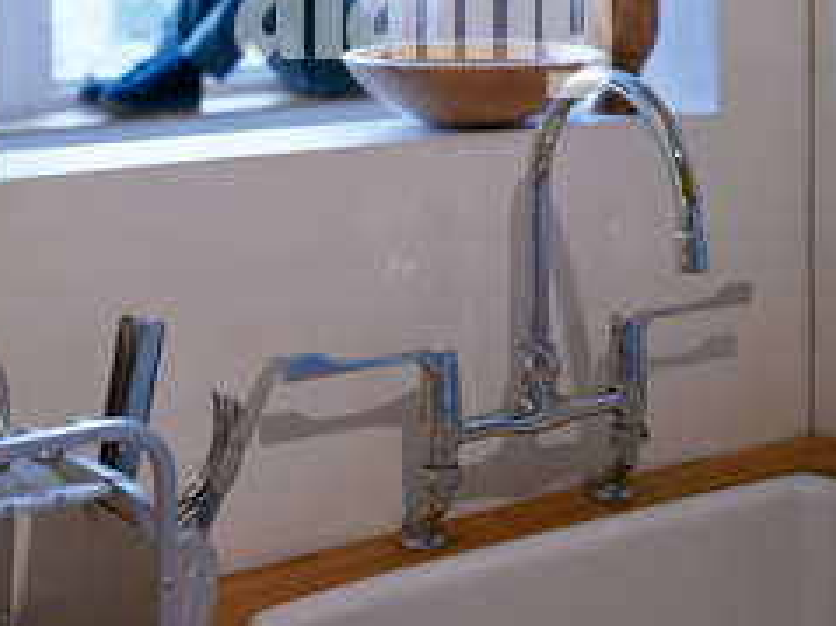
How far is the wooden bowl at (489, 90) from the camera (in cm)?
163.3
